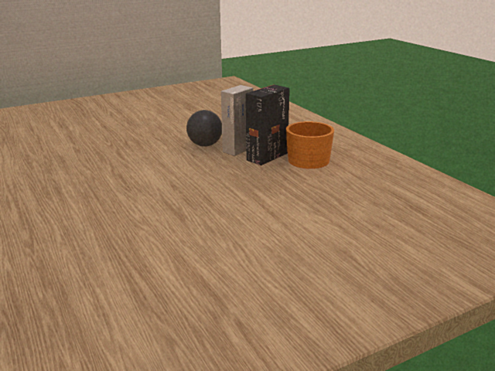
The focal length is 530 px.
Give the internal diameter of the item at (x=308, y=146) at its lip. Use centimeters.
6 cm

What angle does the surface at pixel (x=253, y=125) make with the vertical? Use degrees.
0 degrees

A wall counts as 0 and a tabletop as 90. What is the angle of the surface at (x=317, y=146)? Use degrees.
5 degrees

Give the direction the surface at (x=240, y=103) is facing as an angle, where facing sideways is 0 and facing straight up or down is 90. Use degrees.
0 degrees

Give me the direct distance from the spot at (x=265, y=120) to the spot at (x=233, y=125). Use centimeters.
6 cm

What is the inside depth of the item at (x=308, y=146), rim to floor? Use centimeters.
4 cm

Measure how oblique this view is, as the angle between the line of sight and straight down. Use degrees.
64 degrees

